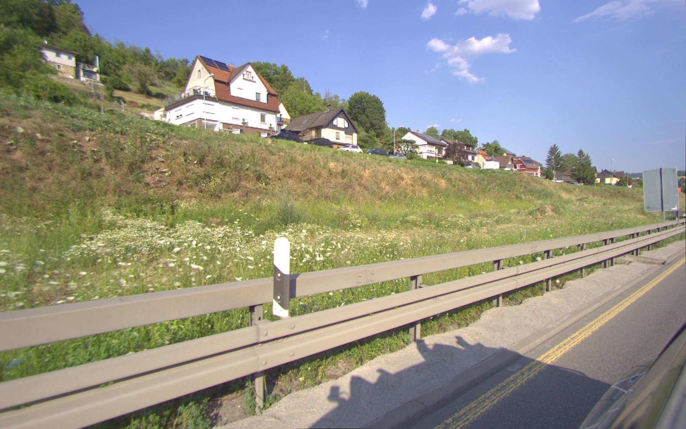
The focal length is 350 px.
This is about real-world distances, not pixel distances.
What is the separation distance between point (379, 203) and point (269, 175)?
8.73 meters

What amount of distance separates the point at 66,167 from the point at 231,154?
7.18m

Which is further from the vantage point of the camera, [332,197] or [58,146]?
[332,197]

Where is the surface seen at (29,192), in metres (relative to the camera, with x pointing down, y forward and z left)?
(-0.54, 11.24, 9.78)

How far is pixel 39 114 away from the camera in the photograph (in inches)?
572

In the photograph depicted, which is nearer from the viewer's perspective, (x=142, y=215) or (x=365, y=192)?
(x=142, y=215)

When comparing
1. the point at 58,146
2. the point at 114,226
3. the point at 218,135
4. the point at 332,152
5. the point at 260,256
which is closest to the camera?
the point at 260,256

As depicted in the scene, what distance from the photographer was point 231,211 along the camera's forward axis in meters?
12.7

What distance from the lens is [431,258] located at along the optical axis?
26.9 ft

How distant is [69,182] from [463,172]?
4587 centimetres

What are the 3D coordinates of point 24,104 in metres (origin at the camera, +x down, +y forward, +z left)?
(-4.13, 14.42, 12.78)

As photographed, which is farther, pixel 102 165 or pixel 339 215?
pixel 339 215

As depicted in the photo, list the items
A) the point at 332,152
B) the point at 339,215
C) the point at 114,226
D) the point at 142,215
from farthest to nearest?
1. the point at 332,152
2. the point at 339,215
3. the point at 142,215
4. the point at 114,226

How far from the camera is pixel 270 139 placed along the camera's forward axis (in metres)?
29.1

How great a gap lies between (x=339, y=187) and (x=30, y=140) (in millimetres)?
15797

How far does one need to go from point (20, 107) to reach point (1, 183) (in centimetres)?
549

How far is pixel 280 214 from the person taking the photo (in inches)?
563

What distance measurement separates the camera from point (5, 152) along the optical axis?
39.6ft

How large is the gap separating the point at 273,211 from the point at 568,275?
10.1 metres

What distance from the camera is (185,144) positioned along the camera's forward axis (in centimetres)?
1624

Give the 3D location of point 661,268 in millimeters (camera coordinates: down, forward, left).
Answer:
(1382, 8756, -7982)

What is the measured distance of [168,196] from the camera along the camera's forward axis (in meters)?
13.6

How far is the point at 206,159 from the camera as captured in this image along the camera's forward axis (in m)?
17.4
